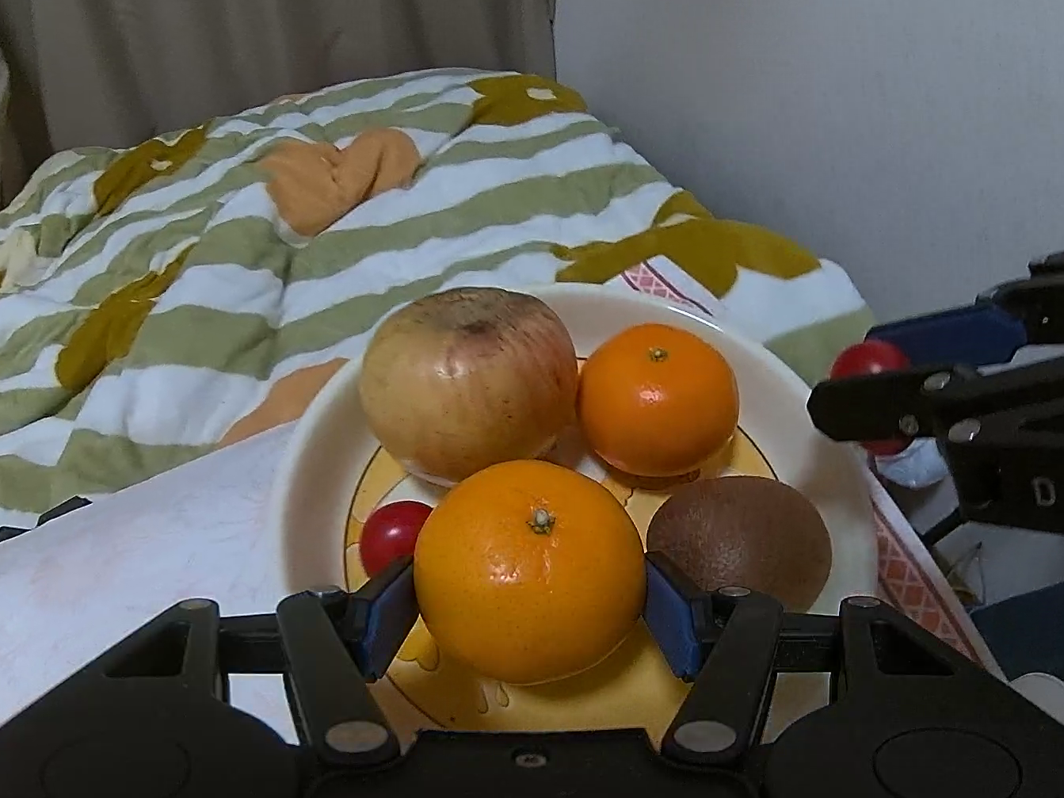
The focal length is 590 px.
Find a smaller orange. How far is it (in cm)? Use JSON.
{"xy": [657, 400], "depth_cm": 19.5}
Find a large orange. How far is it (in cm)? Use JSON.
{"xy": [529, 570], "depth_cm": 12.4}
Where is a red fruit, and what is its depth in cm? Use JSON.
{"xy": [390, 533], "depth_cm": 17.4}
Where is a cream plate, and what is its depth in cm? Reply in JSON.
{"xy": [310, 435], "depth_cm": 19.7}
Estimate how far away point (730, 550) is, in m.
0.163
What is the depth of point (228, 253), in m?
0.554
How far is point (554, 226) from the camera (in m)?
0.633
